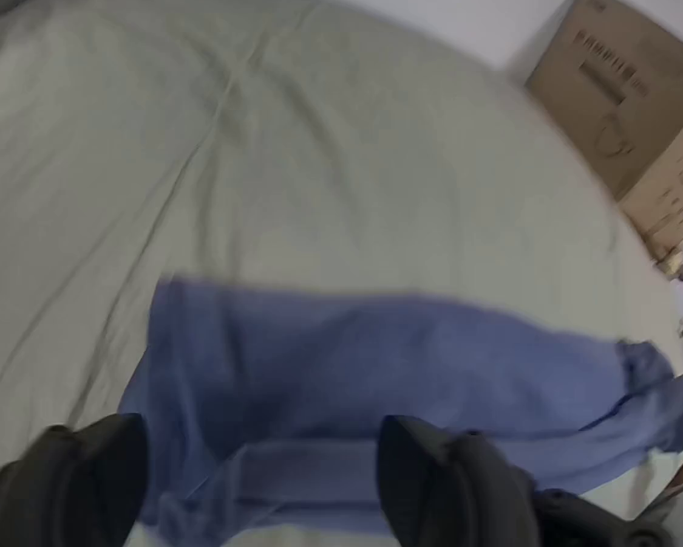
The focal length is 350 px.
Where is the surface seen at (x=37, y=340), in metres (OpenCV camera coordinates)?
(-0.158, 0.038, 0.131)

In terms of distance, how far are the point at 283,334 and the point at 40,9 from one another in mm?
678

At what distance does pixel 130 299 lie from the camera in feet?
0.548

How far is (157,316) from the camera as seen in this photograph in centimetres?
16.8

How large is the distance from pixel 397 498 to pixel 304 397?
0.092m

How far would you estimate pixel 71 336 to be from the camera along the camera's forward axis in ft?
0.466

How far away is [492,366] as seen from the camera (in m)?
0.242

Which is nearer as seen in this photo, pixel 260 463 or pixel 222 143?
pixel 260 463

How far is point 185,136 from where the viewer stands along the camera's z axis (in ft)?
0.814

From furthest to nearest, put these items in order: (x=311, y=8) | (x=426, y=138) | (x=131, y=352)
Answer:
(x=311, y=8) → (x=426, y=138) → (x=131, y=352)

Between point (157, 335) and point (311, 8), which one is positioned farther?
point (311, 8)

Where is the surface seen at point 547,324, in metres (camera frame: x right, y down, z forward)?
(0.211, 0.050, 0.313)

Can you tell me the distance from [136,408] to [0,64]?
1.441ft

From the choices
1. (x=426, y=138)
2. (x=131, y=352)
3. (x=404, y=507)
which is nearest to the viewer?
(x=404, y=507)

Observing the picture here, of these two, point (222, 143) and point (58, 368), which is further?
point (222, 143)

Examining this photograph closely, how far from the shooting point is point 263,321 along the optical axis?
0.191 meters

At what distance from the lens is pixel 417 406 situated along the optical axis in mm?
205

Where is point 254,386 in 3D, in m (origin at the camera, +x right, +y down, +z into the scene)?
(-0.043, 0.059, 0.170)

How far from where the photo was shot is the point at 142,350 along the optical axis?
0.515 feet

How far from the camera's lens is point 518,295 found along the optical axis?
313 mm

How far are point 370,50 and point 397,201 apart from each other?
0.400 m

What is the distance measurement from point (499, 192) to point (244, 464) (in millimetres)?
408

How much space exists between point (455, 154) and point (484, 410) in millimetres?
307
